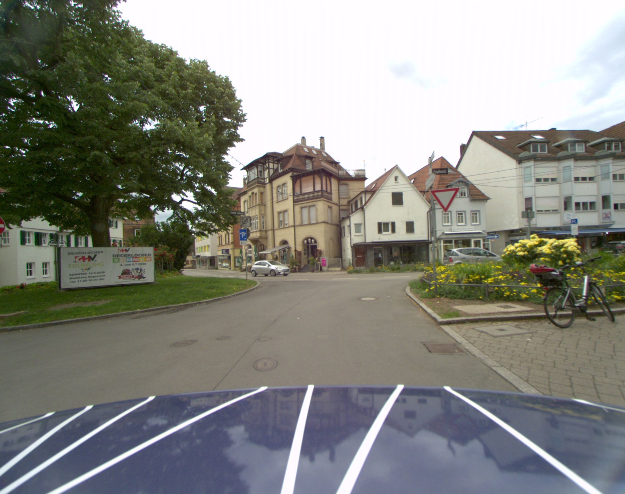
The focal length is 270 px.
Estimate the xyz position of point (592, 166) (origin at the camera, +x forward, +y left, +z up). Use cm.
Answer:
(2724, -2848, 815)

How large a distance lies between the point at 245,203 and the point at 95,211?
28919 mm

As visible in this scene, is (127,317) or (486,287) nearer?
(486,287)

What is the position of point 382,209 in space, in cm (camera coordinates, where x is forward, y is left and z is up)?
(2613, -685, 367)

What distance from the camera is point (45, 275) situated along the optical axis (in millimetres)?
23418

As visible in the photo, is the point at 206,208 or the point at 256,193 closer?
the point at 206,208

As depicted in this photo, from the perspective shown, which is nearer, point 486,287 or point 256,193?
point 486,287

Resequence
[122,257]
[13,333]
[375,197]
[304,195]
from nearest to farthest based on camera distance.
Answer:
[13,333]
[122,257]
[375,197]
[304,195]

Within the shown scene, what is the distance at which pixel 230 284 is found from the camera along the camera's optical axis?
13005 mm

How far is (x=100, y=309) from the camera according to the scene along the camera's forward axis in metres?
8.59

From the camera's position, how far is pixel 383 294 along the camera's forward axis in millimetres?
9808

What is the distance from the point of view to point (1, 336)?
6.54 m

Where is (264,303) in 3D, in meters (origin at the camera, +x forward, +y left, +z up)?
(9.26, 1.69, -1.97)

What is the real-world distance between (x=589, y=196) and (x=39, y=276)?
52.4m

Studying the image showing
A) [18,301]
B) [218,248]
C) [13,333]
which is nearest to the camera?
[13,333]

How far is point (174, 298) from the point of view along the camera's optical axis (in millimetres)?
9713

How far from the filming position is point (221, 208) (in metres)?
19.8

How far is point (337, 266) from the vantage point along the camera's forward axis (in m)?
30.6

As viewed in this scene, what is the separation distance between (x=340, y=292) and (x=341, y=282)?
4367 millimetres

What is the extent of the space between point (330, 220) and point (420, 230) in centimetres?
955

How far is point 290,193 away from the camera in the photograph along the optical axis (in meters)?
30.8

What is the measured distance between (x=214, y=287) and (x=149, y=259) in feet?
13.7

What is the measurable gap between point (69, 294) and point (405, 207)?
2546 cm
